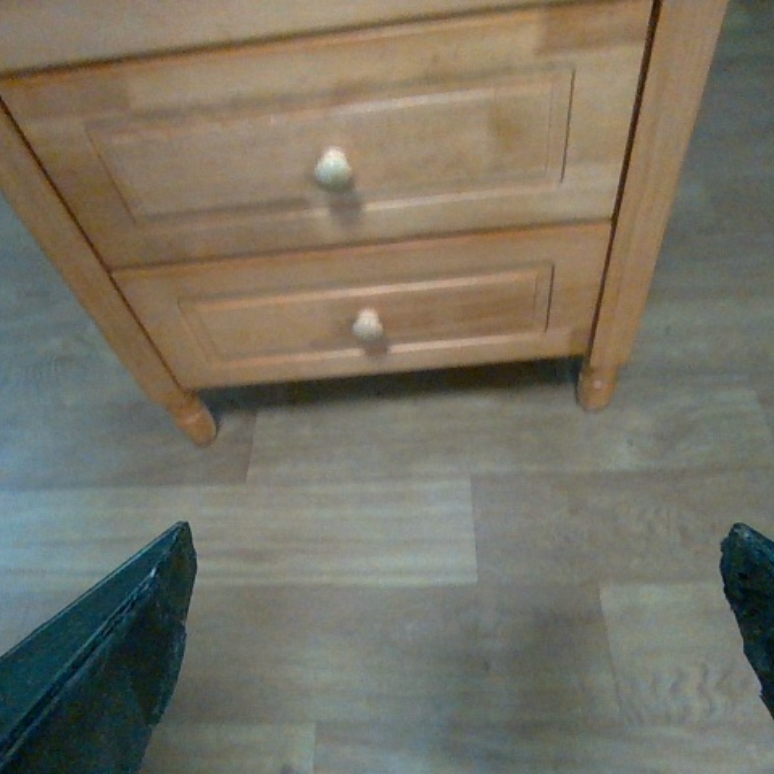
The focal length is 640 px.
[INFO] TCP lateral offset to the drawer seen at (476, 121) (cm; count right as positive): 4.1
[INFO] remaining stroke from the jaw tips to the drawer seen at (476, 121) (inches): 13.4
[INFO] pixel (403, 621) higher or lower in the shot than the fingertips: lower
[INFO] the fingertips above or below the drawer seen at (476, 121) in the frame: below
